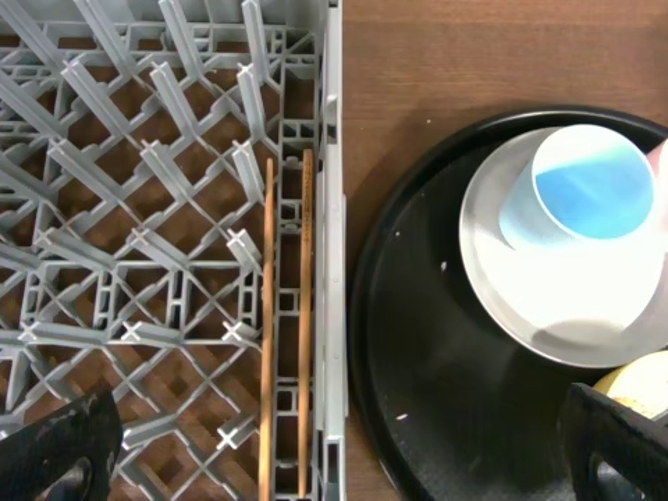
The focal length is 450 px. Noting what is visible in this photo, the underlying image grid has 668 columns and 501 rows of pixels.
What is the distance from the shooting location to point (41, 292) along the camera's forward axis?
1.038 feet

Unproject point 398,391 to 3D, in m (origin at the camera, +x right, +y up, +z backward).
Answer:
(0.046, -0.100, -0.320)

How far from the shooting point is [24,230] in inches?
13.22

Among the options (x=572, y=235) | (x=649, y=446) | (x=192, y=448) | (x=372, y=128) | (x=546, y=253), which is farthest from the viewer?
(x=372, y=128)

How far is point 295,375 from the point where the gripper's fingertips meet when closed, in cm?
22.5

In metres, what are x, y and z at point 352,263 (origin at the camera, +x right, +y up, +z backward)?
(0.015, -0.010, -0.344)

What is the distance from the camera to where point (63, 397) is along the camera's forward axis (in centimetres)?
30.0

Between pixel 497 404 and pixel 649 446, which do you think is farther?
pixel 497 404

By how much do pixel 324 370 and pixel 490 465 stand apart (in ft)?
0.531

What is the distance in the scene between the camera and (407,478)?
0.300m

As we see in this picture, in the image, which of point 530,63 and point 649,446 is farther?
point 530,63

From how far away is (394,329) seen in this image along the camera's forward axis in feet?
1.085

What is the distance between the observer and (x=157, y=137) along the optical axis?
1.182 feet

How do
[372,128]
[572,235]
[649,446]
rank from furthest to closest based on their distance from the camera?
[372,128] > [572,235] > [649,446]

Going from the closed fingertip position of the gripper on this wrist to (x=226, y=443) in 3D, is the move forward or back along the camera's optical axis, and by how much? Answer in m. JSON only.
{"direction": "forward", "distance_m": 0.198}

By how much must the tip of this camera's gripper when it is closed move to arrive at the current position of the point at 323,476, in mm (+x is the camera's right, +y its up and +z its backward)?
(-6, -78, -128)

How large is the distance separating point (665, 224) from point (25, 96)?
16.94 inches

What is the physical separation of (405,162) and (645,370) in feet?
0.742

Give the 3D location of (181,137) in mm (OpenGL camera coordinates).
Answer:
(-115, 86, -346)

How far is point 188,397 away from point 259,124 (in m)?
0.200

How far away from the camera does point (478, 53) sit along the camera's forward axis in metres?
0.399

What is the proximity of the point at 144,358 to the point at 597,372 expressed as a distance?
328mm

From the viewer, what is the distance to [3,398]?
305mm

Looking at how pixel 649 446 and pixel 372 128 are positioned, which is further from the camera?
pixel 372 128

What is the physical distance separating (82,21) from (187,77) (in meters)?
0.102

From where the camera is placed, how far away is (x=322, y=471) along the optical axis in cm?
23.7

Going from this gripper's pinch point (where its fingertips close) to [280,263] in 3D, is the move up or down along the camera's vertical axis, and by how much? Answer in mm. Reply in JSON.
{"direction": "up", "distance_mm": 24}
